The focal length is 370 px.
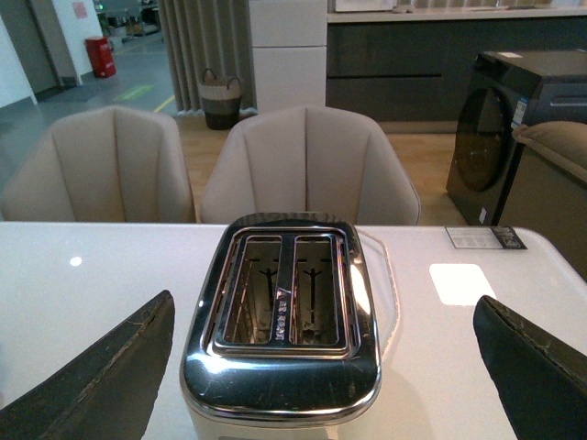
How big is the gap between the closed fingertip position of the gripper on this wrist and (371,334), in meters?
0.209

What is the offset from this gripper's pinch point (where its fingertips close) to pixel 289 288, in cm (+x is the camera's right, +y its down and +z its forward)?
(-1.2, 3.6, 23.5)

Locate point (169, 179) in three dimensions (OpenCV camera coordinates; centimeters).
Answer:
(-30.6, -11.1, 89.7)

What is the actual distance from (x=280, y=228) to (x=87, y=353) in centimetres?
34.1

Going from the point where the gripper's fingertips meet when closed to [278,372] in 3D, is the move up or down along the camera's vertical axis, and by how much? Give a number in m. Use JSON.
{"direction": "down", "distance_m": 0.086}

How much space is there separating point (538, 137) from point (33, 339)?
1698 mm

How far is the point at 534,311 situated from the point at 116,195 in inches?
38.73

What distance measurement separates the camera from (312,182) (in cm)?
93.0

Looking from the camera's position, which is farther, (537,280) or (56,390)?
(537,280)

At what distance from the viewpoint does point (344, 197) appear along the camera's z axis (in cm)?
91.6

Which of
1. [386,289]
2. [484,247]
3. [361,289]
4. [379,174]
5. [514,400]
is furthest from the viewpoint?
[379,174]

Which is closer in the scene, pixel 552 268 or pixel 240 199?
pixel 552 268

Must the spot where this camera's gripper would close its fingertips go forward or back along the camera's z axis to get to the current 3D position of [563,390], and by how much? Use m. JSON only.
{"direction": "back", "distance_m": 0.029}

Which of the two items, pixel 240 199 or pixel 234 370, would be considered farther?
pixel 240 199

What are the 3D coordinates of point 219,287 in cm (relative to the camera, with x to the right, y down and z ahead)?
(-6.9, 5.9, 34.3)

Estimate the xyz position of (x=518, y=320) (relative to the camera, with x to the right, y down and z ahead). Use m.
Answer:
(0.054, 0.023, 0.086)

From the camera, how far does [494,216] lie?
1.807 m

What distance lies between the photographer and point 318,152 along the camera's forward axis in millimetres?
910

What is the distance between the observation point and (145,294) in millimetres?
607

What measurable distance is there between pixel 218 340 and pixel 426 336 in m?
0.348

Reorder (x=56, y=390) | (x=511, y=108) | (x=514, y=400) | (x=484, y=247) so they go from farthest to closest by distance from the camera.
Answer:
(x=511, y=108) → (x=484, y=247) → (x=514, y=400) → (x=56, y=390)

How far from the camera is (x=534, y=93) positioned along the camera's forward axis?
58.55 inches

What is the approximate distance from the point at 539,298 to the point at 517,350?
24.49 inches

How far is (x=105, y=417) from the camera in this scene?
0.229 ft

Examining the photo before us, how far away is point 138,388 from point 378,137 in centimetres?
86.3

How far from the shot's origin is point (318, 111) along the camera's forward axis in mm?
905

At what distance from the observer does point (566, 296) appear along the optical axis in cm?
59.0
